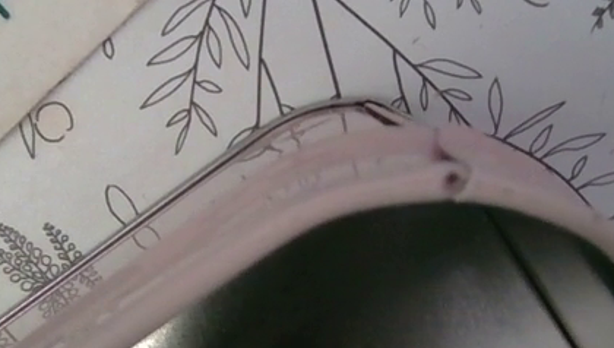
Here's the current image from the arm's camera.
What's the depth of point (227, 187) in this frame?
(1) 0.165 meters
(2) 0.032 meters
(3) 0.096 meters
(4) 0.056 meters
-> 3
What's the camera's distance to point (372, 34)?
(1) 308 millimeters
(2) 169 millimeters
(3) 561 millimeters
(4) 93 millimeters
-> 4
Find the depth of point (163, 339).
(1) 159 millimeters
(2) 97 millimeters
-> 2
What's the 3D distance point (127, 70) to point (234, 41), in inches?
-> 0.6 inches
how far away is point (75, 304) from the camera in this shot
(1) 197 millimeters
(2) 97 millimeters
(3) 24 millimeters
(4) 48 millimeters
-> 2
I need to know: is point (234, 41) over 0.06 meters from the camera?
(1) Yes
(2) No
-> 1
